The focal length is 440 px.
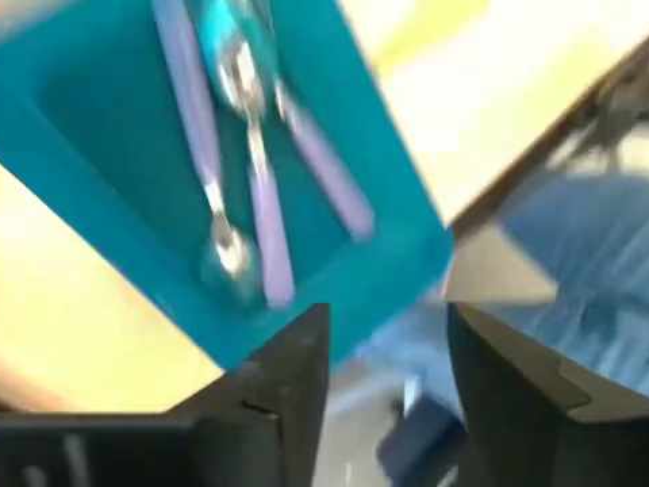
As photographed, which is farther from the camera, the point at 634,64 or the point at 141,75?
the point at 634,64

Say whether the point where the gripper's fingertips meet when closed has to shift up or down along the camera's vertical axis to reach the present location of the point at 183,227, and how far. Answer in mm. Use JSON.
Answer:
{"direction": "up", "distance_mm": 28}

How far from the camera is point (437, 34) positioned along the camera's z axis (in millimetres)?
261

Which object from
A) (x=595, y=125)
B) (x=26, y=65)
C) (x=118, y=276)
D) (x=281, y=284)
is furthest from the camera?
(x=595, y=125)

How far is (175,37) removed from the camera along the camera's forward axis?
202mm

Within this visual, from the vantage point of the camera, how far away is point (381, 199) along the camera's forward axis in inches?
10.22

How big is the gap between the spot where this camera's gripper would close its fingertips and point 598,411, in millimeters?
57

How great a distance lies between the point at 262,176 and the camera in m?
0.240

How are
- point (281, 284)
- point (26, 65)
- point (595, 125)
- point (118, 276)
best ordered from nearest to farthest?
point (26, 65) → point (118, 276) → point (281, 284) → point (595, 125)

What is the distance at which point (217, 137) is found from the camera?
225mm

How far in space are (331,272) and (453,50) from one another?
15.9 centimetres

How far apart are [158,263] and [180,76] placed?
3.60 inches

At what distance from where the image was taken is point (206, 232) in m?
0.240

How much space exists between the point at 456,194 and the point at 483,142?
0.041m

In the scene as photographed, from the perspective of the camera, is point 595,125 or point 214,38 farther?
point 595,125

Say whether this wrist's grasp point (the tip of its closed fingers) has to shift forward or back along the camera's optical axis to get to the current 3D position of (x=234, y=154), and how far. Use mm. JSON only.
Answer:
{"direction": "forward", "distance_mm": 124}

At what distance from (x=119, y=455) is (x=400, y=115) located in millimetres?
261

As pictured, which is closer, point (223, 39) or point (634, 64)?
point (223, 39)

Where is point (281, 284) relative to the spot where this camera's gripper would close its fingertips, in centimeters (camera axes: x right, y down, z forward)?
(-4.2, 0.4, 15.4)

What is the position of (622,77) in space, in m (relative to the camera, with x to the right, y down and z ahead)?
(0.227, -0.126, 0.317)

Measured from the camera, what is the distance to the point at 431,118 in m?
0.280

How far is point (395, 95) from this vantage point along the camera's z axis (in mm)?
263

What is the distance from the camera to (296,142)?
0.801 ft

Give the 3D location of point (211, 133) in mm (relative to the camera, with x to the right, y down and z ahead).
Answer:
(-55, -54, 220)

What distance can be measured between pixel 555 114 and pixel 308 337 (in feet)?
1.054

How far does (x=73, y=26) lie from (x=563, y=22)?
301 millimetres

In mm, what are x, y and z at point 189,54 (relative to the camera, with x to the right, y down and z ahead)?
(-62, -87, 206)
